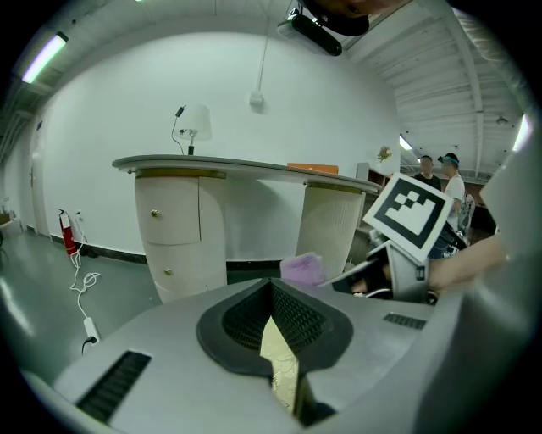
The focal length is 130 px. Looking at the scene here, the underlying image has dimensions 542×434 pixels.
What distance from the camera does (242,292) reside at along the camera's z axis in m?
0.082

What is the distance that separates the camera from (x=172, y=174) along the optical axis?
32.4 cm

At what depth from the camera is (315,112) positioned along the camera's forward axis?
2.776 ft

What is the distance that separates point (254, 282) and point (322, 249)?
1.745 ft

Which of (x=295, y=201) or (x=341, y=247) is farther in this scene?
(x=295, y=201)

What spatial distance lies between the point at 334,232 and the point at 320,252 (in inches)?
4.37

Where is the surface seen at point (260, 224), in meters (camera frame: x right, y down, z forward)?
(-0.073, 0.047, 0.956)

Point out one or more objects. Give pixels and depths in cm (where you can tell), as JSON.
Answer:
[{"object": "seat", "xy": [284, 364]}, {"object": "white curved counter", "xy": [183, 228], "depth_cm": 37.8}]

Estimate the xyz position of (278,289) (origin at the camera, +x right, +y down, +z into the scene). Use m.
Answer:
(0.006, 0.054, 0.089)

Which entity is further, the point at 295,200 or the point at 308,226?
the point at 295,200

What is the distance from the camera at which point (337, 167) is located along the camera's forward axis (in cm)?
56.0

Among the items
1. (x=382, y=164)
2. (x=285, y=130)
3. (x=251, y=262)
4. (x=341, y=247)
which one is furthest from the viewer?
(x=382, y=164)

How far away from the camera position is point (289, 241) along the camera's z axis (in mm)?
1048

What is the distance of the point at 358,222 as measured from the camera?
3.380ft

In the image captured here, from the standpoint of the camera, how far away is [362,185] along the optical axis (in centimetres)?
41.3

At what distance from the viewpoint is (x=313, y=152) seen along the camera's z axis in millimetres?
923

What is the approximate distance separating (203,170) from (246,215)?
21.61 inches

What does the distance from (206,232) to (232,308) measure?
44.1 cm
